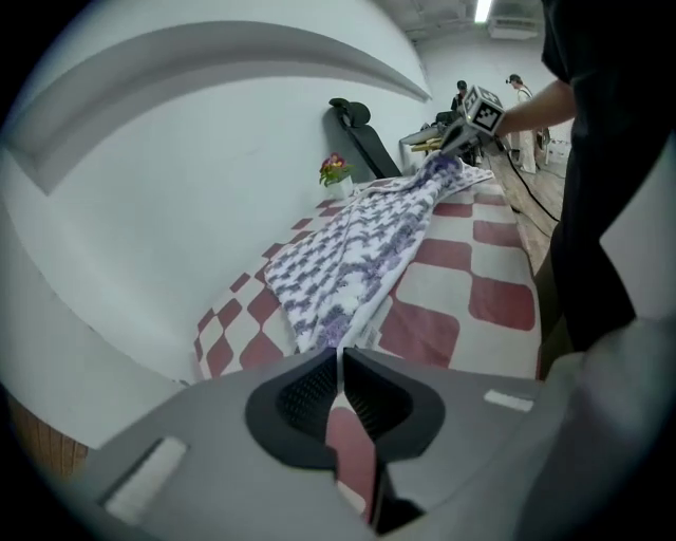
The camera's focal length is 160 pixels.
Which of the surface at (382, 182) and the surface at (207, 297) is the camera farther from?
surface at (382, 182)
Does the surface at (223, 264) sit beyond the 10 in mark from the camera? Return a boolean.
true
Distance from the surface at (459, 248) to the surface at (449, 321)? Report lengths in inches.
5.1
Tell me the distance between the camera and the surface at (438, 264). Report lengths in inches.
8.3
